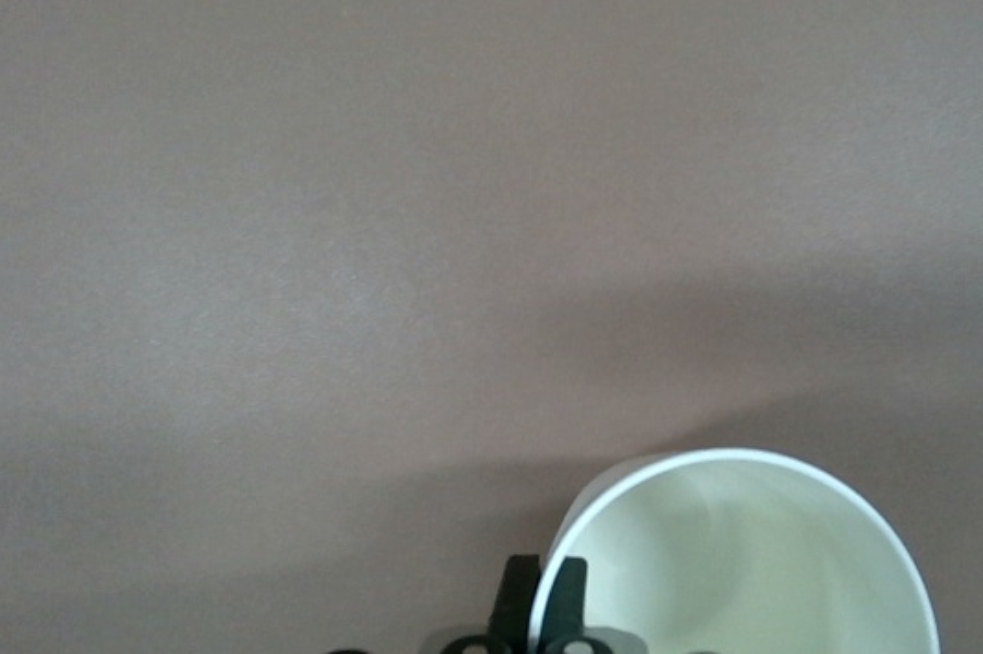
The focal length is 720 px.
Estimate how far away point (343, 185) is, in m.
0.221
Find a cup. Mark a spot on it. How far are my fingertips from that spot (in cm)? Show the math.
Where the fingertips would meet: pixel (543, 624), depth ≈ 16.4 cm
Cup: pixel (736, 553), depth ≈ 18.8 cm
Forward = object depth - fingertip depth = 18.8 - 16.4 = 2.4 cm
Right of the fingertips ≈ 4.9 cm
Down from the fingertips ≈ -1.0 cm
Distance = √(forward² + right² + down²) = √(2.4² + 4.9² + (-1.0)²) = 5.5 cm
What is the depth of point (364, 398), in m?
0.225
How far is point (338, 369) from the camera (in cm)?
22.4
